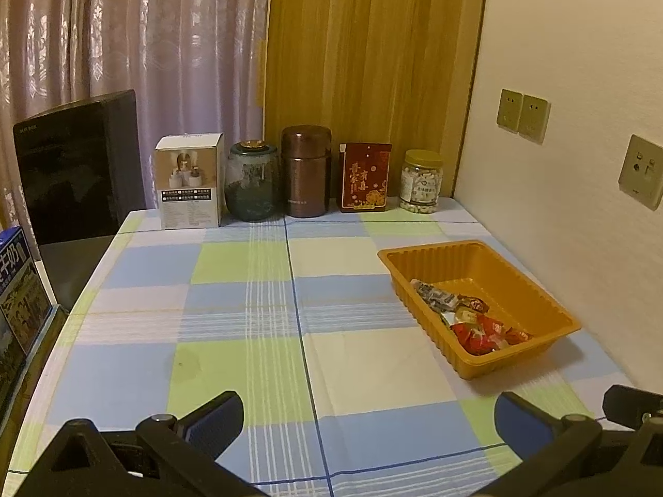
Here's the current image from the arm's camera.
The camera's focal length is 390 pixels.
Question: Which image half, left or right, should the arm drop a lid in so it shares a side with the white box seen at <188, 164>?
Answer: left

Question: In the picture, is moving to the white box seen at <188, 164> from the centre a move towards or away from the right edge?
Answer: away from

